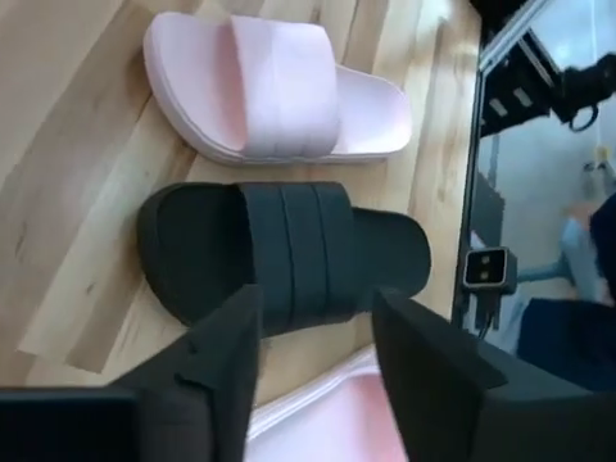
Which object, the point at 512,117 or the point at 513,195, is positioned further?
the point at 513,195

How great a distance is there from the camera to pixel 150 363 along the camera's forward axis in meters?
0.06

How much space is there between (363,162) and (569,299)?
79.0 centimetres

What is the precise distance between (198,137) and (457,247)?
334 millimetres

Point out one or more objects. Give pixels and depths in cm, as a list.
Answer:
- black slide [284,257]: 25.7 cm

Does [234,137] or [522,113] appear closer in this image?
[234,137]

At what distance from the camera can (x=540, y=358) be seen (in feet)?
2.82

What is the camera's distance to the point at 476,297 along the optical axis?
1.488 ft

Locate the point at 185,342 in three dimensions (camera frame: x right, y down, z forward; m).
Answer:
(-0.021, 0.019, 0.071)

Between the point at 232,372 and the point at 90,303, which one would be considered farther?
the point at 90,303

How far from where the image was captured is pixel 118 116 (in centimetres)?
26.0

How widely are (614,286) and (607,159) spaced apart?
3779 mm

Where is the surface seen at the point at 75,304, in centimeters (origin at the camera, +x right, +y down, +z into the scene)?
(-13.1, 4.2, 22.6)

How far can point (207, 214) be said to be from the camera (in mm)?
263

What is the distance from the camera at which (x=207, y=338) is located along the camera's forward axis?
0.237ft

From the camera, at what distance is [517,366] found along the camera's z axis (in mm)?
67

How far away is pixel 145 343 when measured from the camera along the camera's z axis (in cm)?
24.8

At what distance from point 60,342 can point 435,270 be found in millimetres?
361
